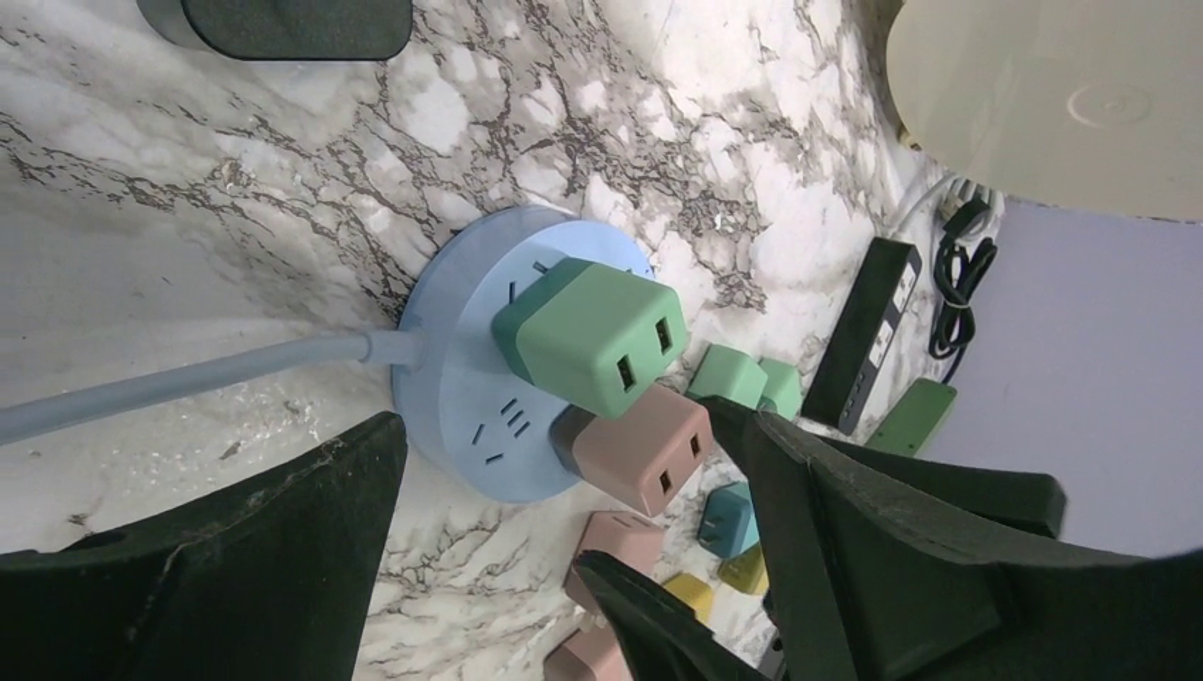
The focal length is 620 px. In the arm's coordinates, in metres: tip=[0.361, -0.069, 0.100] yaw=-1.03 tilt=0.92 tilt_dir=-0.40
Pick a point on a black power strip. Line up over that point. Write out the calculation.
Black power strip: pixel (846, 376)
Spot straight below the gripper: (441, 361)
Offset right in the picture ~ 0.351 m
Offset up in the picture ~ -0.122 m
Picture right, in the arm's axes = (cos(yaw), sin(yaw)) = (cos(-1.03), sin(-1.03)) = (0.515, -0.857)
Picture up, in the arm's axes = (-sin(yaw), cos(yaw)) = (0.857, 0.515)
Move = offset right * picture right + offset up * picture up = 0.351 * (0.515, -0.857) + (-0.122) * (0.857, 0.515) = (0.076, -0.364) m
New position = tip + move = (0.361, -0.069) + (0.076, -0.364) = (0.437, -0.433) m
Distance to move = sqrt(0.076**2 + (-0.364)**2) = 0.372 m
Lined up before the move (within 0.02 m)? 0.372 >= 0.02, so no
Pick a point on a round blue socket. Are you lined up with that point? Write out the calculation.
Round blue socket: pixel (478, 414)
Spot straight below the gripper: (441, 361)
Offset right in the picture ~ 0.011 m
Offset up in the picture ~ -0.022 m
Picture right, in the arm's axes = (cos(yaw), sin(yaw)) = (cos(-1.03), sin(-1.03)) = (0.515, -0.857)
Picture up, in the arm's axes = (-sin(yaw), cos(yaw)) = (0.857, 0.515)
Move = offset right * picture right + offset up * picture up = 0.011 * (0.515, -0.857) + (-0.022) * (0.857, 0.515) = (-0.013, -0.021) m
New position = tip + move = (0.361, -0.069) + (-0.013, -0.021) = (0.348, -0.090) m
Distance to move = sqrt((-0.013)**2 + (-0.021)**2) = 0.025 m
Lined up (within 0.02 m)? 0.025 >= 0.02, so no
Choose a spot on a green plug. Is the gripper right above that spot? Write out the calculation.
Green plug: pixel (590, 329)
Spot straight below the gripper: (441, 361)
Offset right in the picture ~ 0.025 m
Offset up in the picture ~ 0.013 m
Picture right, in the arm's axes = (cos(yaw), sin(yaw)) = (cos(-1.03), sin(-1.03)) = (0.515, -0.857)
Picture up, in the arm's axes = (-sin(yaw), cos(yaw)) = (0.857, 0.515)
Move = offset right * picture right + offset up * picture up = 0.025 * (0.515, -0.857) + 0.013 * (0.857, 0.515) = (0.024, -0.015) m
New position = tip + move = (0.361, -0.069) + (0.024, -0.015) = (0.385, -0.084) m
Distance to move = sqrt(0.024**2 + (-0.015)**2) = 0.028 m
Lined up (within 0.02 m)? 0.028 >= 0.02, so no
